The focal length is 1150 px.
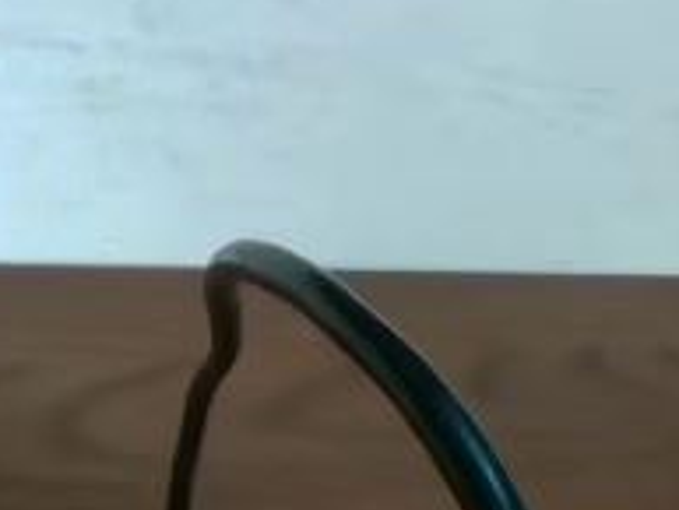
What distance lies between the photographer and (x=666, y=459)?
700 mm

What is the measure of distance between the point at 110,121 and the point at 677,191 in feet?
1.256

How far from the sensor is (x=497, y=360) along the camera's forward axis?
2.336 ft

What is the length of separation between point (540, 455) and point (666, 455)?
0.317ft

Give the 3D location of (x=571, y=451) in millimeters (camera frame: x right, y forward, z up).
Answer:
(141, 678, -119)

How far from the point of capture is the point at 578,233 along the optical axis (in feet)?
2.517

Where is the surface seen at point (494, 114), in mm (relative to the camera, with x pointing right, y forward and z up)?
(91, 662, 81)

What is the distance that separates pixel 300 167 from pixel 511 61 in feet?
0.425

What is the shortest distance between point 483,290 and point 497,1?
0.714 feet

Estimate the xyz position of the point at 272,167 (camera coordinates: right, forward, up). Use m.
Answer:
(-0.032, 0.643, 0.047)

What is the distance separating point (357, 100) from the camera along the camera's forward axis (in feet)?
2.046

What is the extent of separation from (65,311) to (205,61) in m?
0.151

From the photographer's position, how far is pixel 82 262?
0.655m

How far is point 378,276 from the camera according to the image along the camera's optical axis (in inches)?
28.73

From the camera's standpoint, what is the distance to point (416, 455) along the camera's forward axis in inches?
25.04

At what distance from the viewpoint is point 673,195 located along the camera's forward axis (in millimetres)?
770

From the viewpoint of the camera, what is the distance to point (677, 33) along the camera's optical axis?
0.655 m
